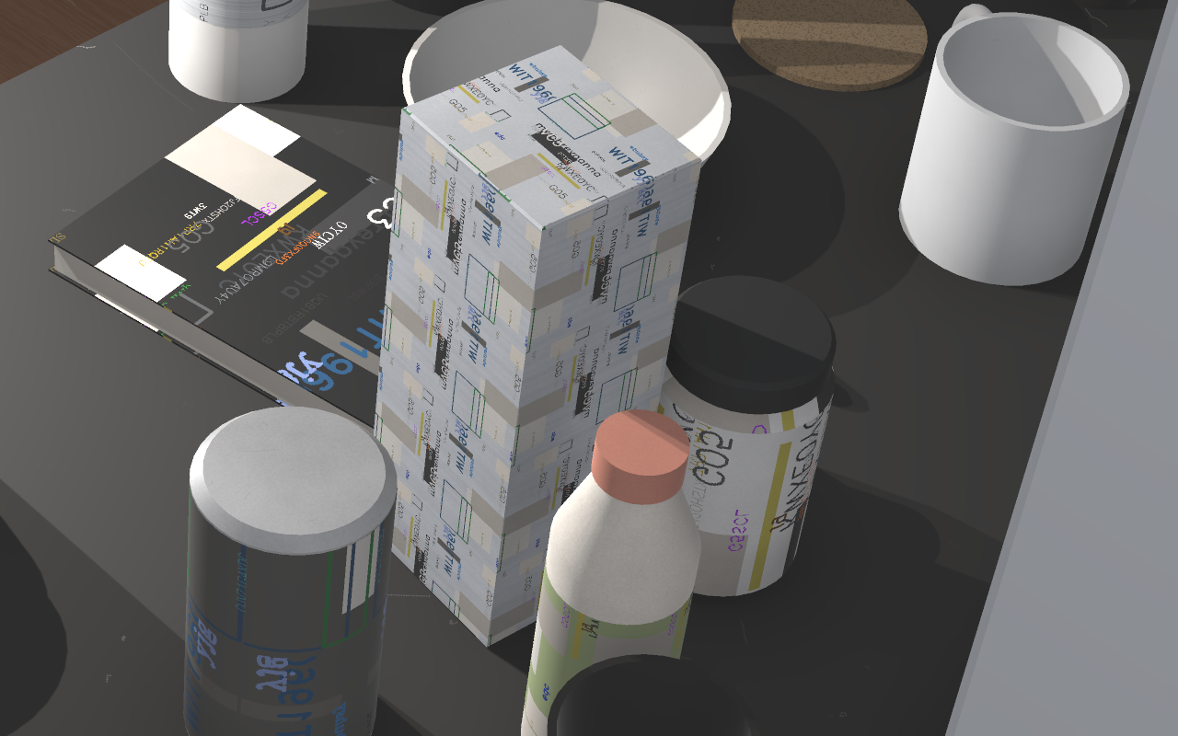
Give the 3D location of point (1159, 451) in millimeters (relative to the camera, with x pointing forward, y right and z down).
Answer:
(822, 164, 24)

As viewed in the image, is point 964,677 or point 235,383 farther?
point 235,383

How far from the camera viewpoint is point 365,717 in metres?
0.97

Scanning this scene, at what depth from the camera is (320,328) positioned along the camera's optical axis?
3.656 feet

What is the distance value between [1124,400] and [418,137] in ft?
0.82

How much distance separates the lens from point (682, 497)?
0.92 meters

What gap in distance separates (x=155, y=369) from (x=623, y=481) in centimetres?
28.4

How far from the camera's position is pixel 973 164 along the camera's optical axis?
1.17 meters

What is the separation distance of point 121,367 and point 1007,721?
1.271 ft

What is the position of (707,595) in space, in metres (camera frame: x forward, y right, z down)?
(1.055, 0.044, 0.084)

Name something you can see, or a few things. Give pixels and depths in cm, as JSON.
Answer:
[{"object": "can", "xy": [287, 576], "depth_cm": 89.3}, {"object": "bottle", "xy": [616, 559], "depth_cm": 90.9}]

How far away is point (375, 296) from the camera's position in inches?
44.57

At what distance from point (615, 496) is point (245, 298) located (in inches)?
10.76

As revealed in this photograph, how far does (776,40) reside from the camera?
1.31 metres

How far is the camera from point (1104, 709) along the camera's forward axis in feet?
2.92

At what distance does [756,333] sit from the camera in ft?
3.28

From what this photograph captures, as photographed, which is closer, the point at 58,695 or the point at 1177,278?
the point at 1177,278
